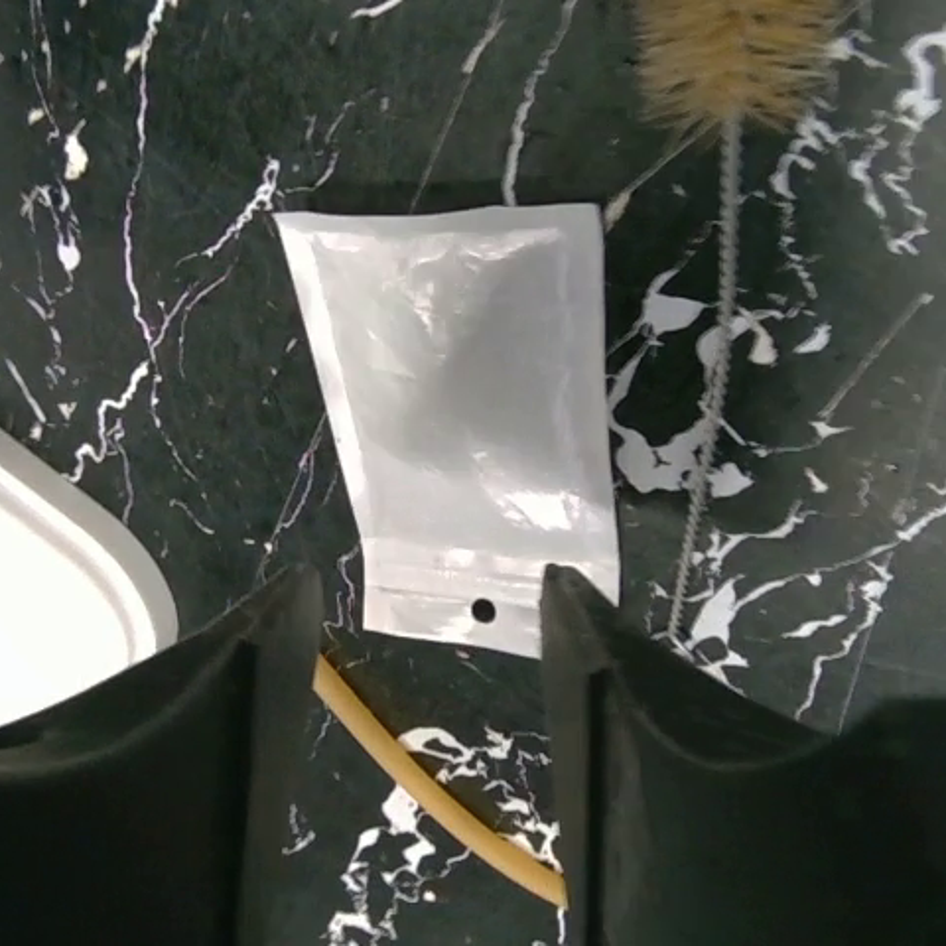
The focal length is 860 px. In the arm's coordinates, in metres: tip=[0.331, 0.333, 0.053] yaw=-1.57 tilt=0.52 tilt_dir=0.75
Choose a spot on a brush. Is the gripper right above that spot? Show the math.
Brush: pixel (732, 67)
Where the gripper would land: (489, 495)
Gap right in the picture ≈ 0.038 m
Gap up in the picture ≈ 0.081 m
Picture right, in the arm's axes = (cos(yaw), sin(yaw)) = (cos(-1.57), sin(-1.57)) = (0.001, -1.000)
Picture up, in the arm's axes = (-sin(yaw), cos(yaw)) = (1.000, 0.001)
Move = gap right × picture right + gap up × picture up = 0.038 × (0.001, -1.000) + 0.081 × (1.000, 0.001) = (0.081, -0.038) m
Goal = tip + move = (0.331, 0.333) + (0.081, -0.038) = (0.412, 0.295) m
Distance to move = √(0.081² + (-0.038)²) = 0.089 m
Lined up (within 0.02 m)? 0.089 ≥ 0.02, so no
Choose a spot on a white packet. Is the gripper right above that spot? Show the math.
White packet: pixel (454, 296)
Where the gripper would land: (489, 495)
Gap right in the picture ≈ -0.007 m
Gap up in the picture ≈ 0.042 m
Picture right, in the arm's axes = (cos(yaw), sin(yaw)) = (cos(-1.57), sin(-1.57)) = (0.001, -1.000)
Picture up, in the arm's axes = (-sin(yaw), cos(yaw)) = (1.000, 0.001)
Move = gap right × picture right + gap up × picture up = -0.007 × (0.001, -1.000) + 0.042 × (1.000, 0.001) = (0.042, 0.007) m
Goal = tip + move = (0.331, 0.333) + (0.042, 0.007) = (0.373, 0.340) m
Distance to move = √(0.042² + 0.007²) = 0.043 m
Lined up (within 0.02 m)? 0.043 ≥ 0.02, so no
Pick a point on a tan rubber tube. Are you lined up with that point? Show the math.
Tan rubber tube: pixel (489, 846)
Where the gripper would land: (489, 495)
Gap right in the picture ≈ 0.000 m
Gap up in the picture ≈ -0.110 m
Picture right, in the arm's axes = (cos(yaw), sin(yaw)) = (cos(-1.57), sin(-1.57)) = (0.001, -1.000)
Picture up, in the arm's axes = (-sin(yaw), cos(yaw)) = (1.000, 0.001)
Move = gap right × picture right + gap up × picture up = 0.000 × (0.001, -1.000) + (-0.110) × (1.000, 0.001) = (-0.110, 0.000) m
Goal = tip + move = (0.331, 0.333) + (-0.110, 0.000) = (0.221, 0.333) m
Distance to move = √((-0.110)² + 0.000²) = 0.110 m
Lined up (within 0.02 m)? 0.110 ≥ 0.02, so no
